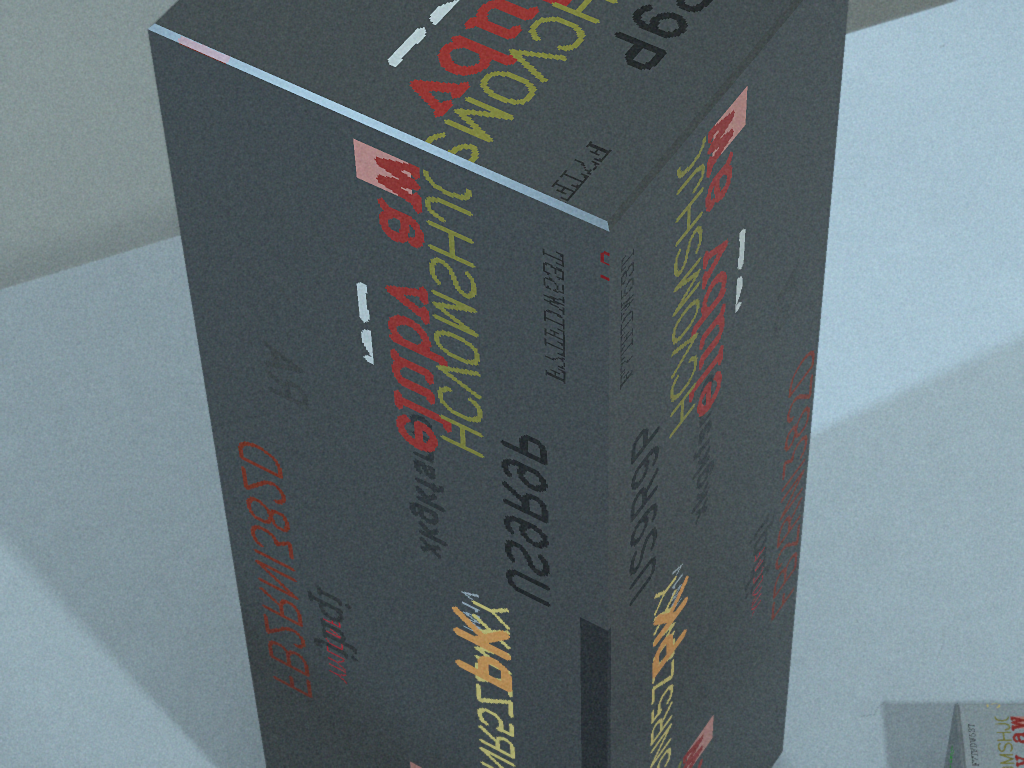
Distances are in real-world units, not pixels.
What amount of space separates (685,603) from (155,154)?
629 millimetres

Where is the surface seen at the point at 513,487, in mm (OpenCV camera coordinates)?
(0, 16, 428)

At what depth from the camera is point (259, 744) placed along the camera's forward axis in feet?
1.884

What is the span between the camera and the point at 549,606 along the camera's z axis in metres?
0.445

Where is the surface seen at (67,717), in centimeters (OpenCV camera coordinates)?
(-9.0, 6.8, 57.9)

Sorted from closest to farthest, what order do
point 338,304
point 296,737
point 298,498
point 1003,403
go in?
point 338,304
point 298,498
point 296,737
point 1003,403

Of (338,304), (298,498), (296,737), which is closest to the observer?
(338,304)

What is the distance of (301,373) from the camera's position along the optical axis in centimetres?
44.0

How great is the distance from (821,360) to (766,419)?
6.77 inches

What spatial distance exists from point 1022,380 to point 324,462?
0.228 metres

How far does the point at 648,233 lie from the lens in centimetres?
38.6

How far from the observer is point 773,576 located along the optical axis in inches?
20.10

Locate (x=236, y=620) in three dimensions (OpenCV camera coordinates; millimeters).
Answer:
(-57, 49, 594)

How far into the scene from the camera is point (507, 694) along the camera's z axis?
472 mm

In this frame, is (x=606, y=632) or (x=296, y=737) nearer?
(x=606, y=632)

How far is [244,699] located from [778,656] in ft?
0.376

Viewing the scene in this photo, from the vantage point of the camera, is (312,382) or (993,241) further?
(993,241)

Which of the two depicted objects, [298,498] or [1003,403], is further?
[1003,403]

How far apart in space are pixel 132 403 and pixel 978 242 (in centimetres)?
19.7

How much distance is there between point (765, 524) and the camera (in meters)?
0.493

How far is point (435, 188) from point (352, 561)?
0.332ft

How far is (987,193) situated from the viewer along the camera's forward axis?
0.670 metres

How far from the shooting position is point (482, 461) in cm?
42.8
